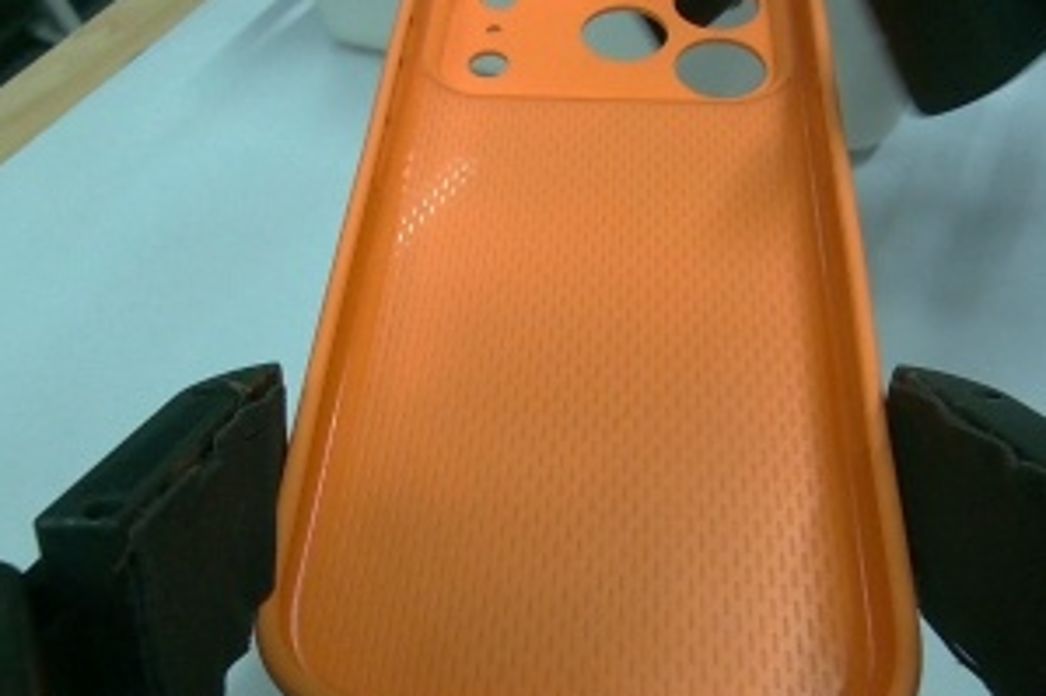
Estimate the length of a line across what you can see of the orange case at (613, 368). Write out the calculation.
Actual span ≈ 7.0 cm
Edges: (313, 368), (876, 368)
Span in pixels = 876 - 313 = 563 px
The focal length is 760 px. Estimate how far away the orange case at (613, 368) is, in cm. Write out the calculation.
Distance from the camera = focal length · actual span / span in pixels = 760 · 7.0 / 563 = 9.4 cm
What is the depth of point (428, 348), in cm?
10.4
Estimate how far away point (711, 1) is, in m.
0.16
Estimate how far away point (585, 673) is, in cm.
8.3
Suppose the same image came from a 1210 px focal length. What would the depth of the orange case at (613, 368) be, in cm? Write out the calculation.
Distance from the camera = focal length · actual span / span in pixels = 1210 · 7.0 / 563 = 15.0 cm
